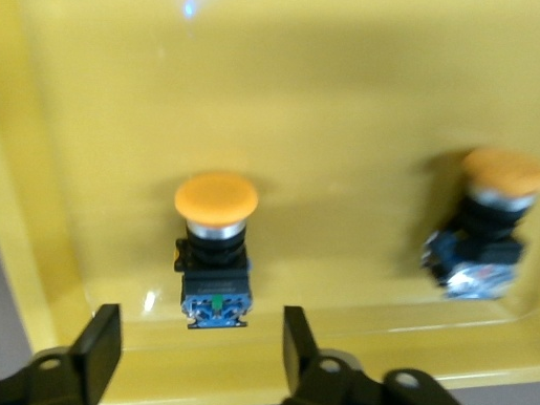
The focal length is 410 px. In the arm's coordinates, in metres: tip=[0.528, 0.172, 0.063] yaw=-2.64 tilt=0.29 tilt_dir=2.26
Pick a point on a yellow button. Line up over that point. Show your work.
Yellow button: at (214, 199)
Spot straight below the gripper: (204, 274)
Gap right in the image ≈ 0.006 m
Gap up in the image ≈ 0.036 m
Image right, in the arm's axes = (cos(yaw), sin(yaw)) = (cos(-2.64), sin(-2.64)) = (-0.877, -0.481)
Image up, in the arm's axes = (-sin(yaw), cos(yaw)) = (0.481, -0.877)
Move = gap right × image right + gap up × image up = 0.006 × (-0.877, -0.481) + 0.036 × (0.481, -0.877) = (0.012, -0.034) m
Target = tip + move = (0.528, 0.172) + (0.012, -0.034) = (0.540, 0.138) m
Length of the move = √(0.012² + (-0.034)²) = 0.036 m
Lined up to begin with (within 0.02 m)? 0.036 ≥ 0.02, so no
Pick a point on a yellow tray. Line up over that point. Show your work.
Yellow tray: at (321, 61)
Spot straight below the gripper: (204, 274)
Gap right in the image ≈ 0.057 m
Gap up in the image ≈ 0.095 m
Image right, in the arm's axes = (cos(yaw), sin(yaw)) = (cos(-2.64), sin(-2.64)) = (-0.877, -0.481)
Image up, in the arm's axes = (-sin(yaw), cos(yaw)) = (0.481, -0.877)
Move = gap right × image right + gap up × image up = 0.057 × (-0.877, -0.481) + 0.095 × (0.481, -0.877) = (-0.004, -0.111) m
Target = tip + move = (0.528, 0.172) + (-0.004, -0.111) = (0.524, 0.061) m
Length of the move = √((-0.004)² + (-0.111)²) = 0.111 m
Lined up to begin with (within 0.02 m)? 0.111 ≥ 0.02, so no
